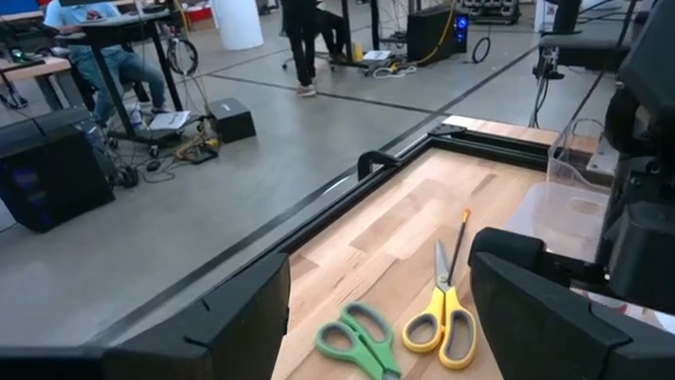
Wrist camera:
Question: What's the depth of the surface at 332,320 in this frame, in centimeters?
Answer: The camera is 43.1 centimeters from the surface at 332,320.

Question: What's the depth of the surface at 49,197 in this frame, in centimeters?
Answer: The camera is 232.7 centimeters from the surface at 49,197.

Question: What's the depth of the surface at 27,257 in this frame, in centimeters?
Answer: The camera is 216.3 centimeters from the surface at 27,257.

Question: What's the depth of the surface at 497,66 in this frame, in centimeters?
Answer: The camera is 457.7 centimeters from the surface at 497,66.

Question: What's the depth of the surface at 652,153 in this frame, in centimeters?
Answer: The camera is 19.5 centimeters from the surface at 652,153.

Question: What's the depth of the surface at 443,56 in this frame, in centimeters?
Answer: The camera is 511.0 centimeters from the surface at 443,56.

